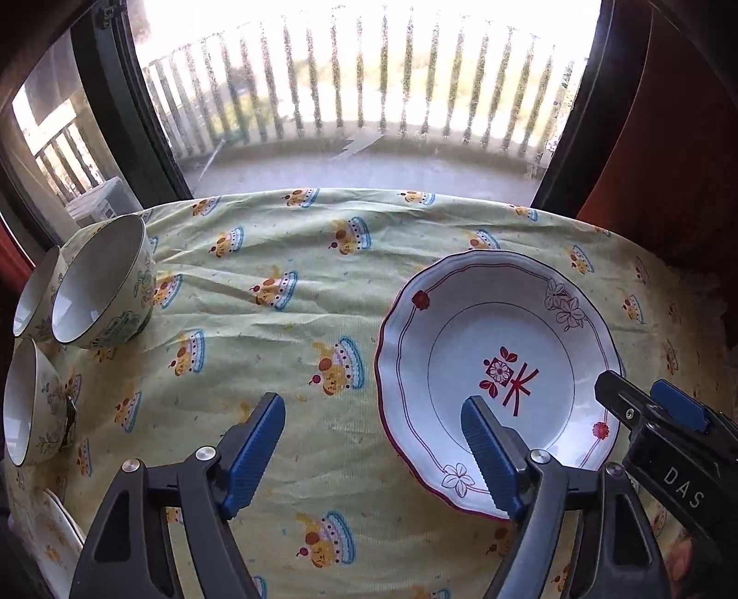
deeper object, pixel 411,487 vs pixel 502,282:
pixel 502,282
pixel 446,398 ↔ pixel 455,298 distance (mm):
66
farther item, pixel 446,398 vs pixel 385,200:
pixel 385,200
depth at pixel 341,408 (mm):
171
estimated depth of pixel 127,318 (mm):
150
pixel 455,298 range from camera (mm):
184
